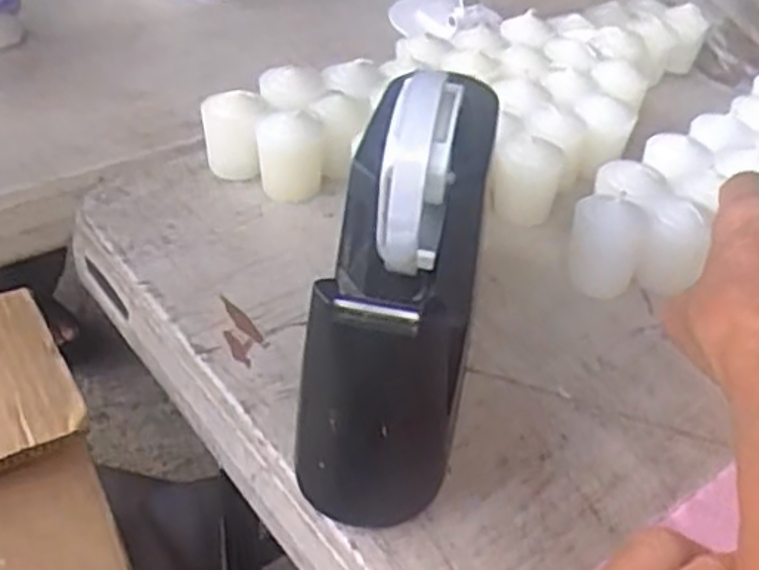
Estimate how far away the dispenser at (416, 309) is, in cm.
36.2
